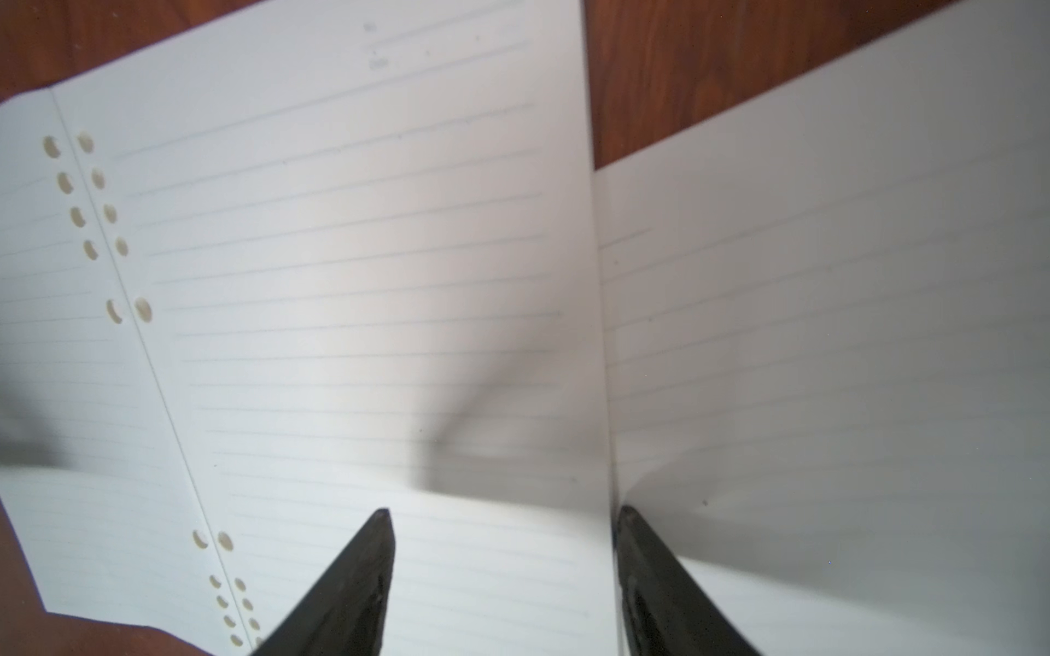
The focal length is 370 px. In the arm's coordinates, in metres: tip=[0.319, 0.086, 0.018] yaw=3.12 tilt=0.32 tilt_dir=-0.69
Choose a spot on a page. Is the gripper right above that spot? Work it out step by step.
Page: pixel (340, 158)
Where the gripper would land: (522, 514)
Offset right in the image ≈ -0.046 m
Offset up in the image ≈ 0.086 m
Image right, in the arm's axes = (cos(yaw), sin(yaw)) = (cos(3.12), sin(3.12)) = (-1.000, 0.022)
Image up, in the arm's axes = (-sin(yaw), cos(yaw)) = (-0.022, -1.000)
Move = offset right × image right + offset up × image up = -0.046 × (-1.000, 0.022) + 0.086 × (-0.022, -1.000) = (0.044, -0.087) m
Goal = tip + move = (0.319, 0.086) + (0.044, -0.087) = (0.363, -0.001) m
Distance to move = √(0.044² + (-0.087)²) = 0.097 m
Lined up (within 0.02 m)? 0.097 ≥ 0.02, so no
